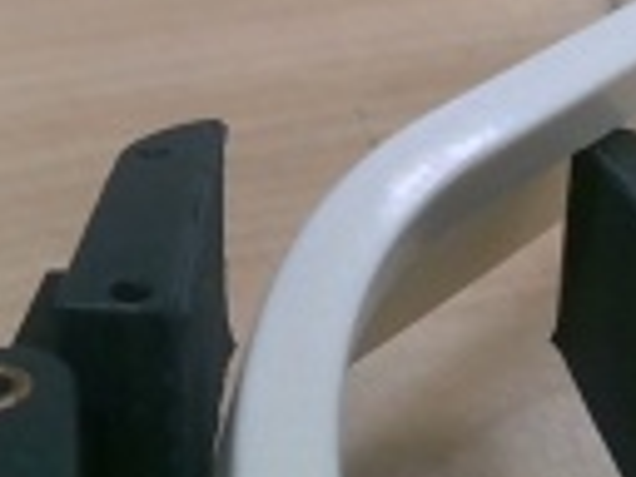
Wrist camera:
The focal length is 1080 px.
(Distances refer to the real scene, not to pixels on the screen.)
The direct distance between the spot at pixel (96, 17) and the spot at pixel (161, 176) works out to 7.6 cm.
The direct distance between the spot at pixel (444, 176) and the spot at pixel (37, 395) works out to 3.7 cm.
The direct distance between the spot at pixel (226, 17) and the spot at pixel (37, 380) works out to 9.9 cm.
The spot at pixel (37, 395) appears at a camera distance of 6.8 cm.
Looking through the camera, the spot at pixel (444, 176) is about 8.7 cm away.
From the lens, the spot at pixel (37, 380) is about 6.9 cm away.
